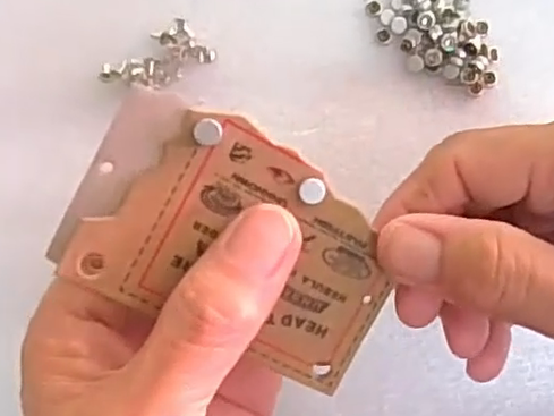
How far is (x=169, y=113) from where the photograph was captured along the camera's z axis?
18.8cm

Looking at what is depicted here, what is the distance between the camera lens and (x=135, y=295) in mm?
191

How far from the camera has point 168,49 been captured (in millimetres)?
294

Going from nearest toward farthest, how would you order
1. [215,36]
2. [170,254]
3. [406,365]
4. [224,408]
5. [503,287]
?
1. [503,287]
2. [170,254]
3. [224,408]
4. [406,365]
5. [215,36]

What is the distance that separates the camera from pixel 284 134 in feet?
0.930

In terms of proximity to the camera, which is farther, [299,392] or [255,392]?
[299,392]

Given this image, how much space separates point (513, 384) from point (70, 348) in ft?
0.501

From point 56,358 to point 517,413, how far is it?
15.8cm

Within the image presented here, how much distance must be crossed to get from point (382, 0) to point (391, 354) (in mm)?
140

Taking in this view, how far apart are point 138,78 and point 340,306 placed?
0.141 meters

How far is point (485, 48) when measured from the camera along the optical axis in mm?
279

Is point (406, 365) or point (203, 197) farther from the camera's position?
point (406, 365)

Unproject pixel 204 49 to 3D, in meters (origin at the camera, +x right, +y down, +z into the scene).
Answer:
(-0.028, -0.063, 0.294)

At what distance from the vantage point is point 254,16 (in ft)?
0.979

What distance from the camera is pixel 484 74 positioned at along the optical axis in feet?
0.912

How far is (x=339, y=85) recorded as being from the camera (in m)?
0.287

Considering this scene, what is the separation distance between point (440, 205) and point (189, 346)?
74 millimetres

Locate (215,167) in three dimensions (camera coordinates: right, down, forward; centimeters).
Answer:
(-1.5, -1.0, 18.9)

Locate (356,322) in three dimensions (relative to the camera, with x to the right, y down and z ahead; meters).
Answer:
(0.022, 0.031, 0.198)

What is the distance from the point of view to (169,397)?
0.551ft

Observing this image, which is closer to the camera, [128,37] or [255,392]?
[255,392]

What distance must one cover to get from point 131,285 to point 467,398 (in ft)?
0.429

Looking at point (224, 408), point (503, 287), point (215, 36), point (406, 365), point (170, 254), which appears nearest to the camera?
point (503, 287)
